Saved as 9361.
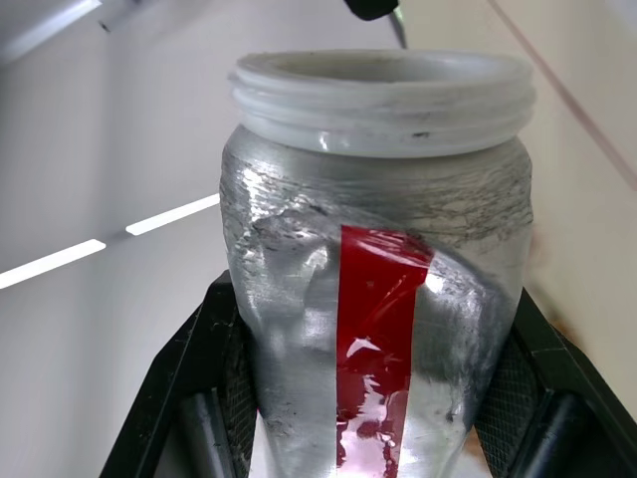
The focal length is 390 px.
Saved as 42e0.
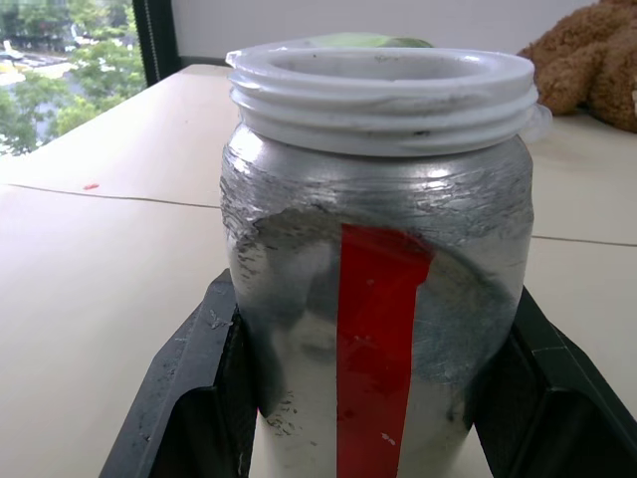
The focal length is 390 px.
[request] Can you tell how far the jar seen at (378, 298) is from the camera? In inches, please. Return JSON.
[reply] {"value_in": 2}
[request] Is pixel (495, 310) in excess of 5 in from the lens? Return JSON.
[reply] {"value": false}
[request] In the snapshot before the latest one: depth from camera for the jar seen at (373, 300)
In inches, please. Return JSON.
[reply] {"value_in": 2}
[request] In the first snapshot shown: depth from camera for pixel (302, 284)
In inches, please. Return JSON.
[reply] {"value_in": 2}
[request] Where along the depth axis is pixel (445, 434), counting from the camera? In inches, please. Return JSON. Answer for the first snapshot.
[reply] {"value_in": 3}
